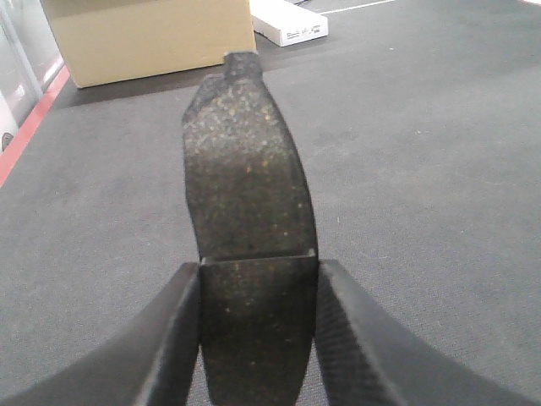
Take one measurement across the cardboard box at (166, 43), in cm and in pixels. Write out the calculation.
Actual size ≈ 44.1 cm
Edge pixels: (57, 43), (254, 43)
Apparent size = 254 - 57 = 197 px
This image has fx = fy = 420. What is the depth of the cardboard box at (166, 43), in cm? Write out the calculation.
Distance = focal length · actual size / apparent size = 420 · 44.1 / 197 = 94.0 cm
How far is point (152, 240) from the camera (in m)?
0.491
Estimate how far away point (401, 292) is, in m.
0.382
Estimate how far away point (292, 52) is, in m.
1.032
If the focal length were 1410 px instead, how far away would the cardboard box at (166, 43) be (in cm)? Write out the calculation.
Distance = focal length · actual size / apparent size = 1410 · 44.1 / 197 = 315.6 cm
